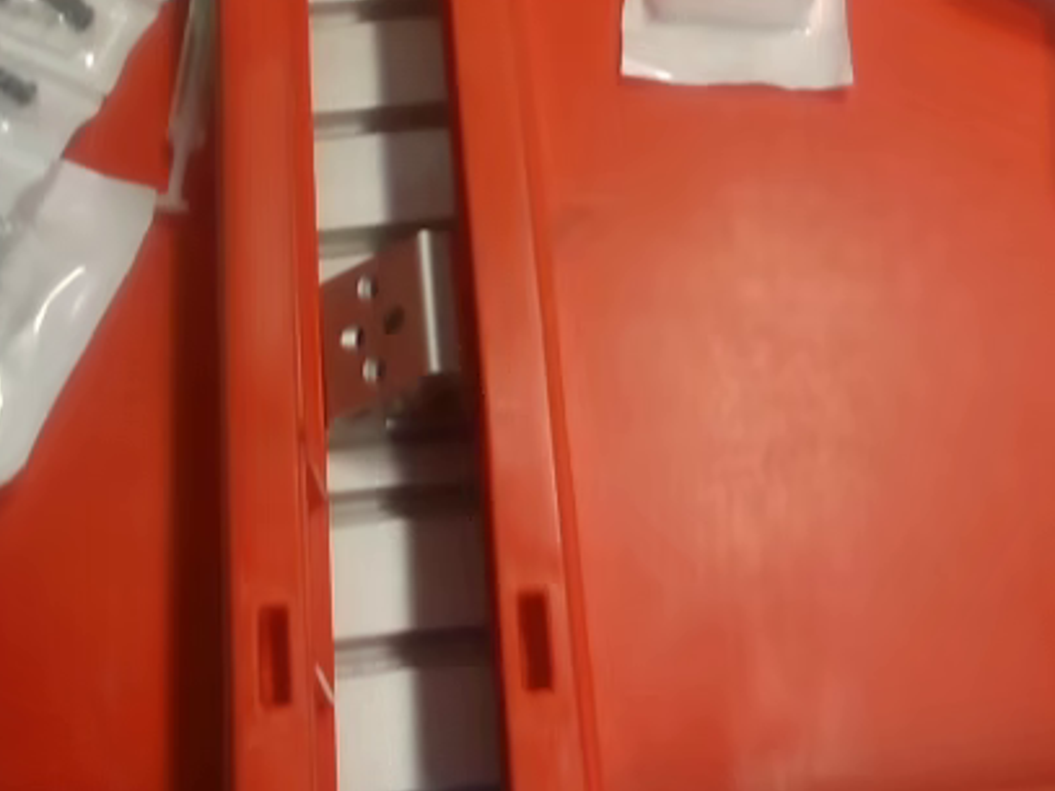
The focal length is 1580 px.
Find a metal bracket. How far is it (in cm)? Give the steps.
Pixel: (390, 307)
Edge pixels: (381, 251), (395, 406)
Apparent size = sqrt((395 - 381)**2 + (406 - 251)**2) = 156 px
Actual size ~ 4.4 cm
Depth = focal length * actual size / apparent size = 1580 * 4.4 / 156 = 44.6 cm
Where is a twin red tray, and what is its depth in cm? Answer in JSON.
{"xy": [861, 636], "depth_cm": 41.8}
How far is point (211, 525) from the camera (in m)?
0.422
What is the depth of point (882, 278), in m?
0.460
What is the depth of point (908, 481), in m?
0.436
